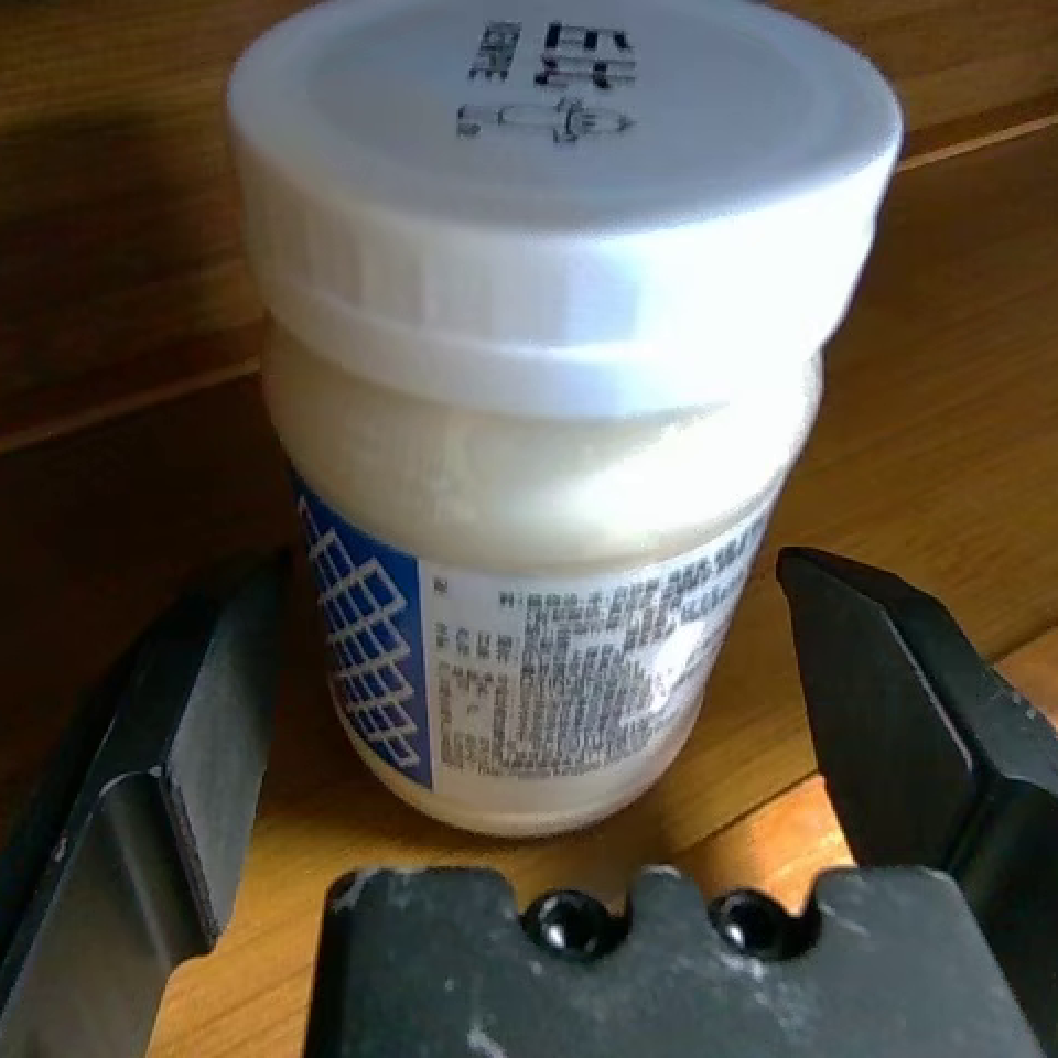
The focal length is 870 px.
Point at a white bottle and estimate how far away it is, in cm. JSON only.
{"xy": [558, 236], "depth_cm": 5.5}
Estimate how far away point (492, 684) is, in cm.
8.9
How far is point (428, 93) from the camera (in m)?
0.068
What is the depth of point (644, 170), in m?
0.060
